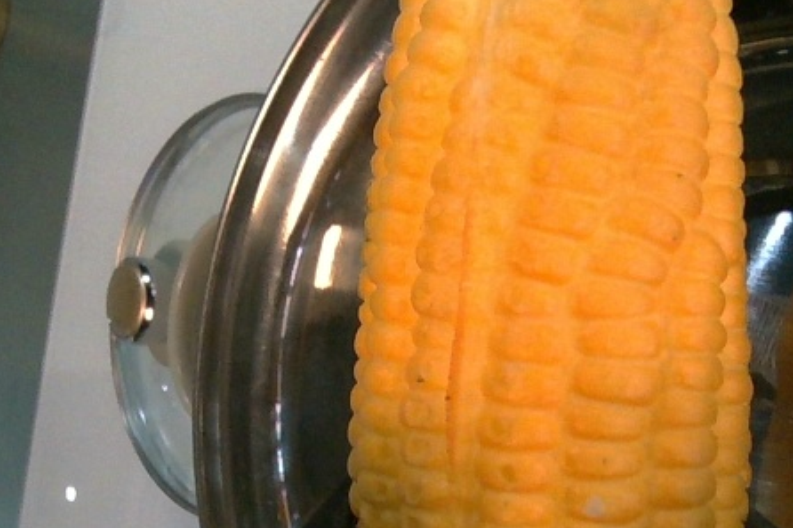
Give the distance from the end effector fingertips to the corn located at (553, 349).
Approx. 36 millimetres.
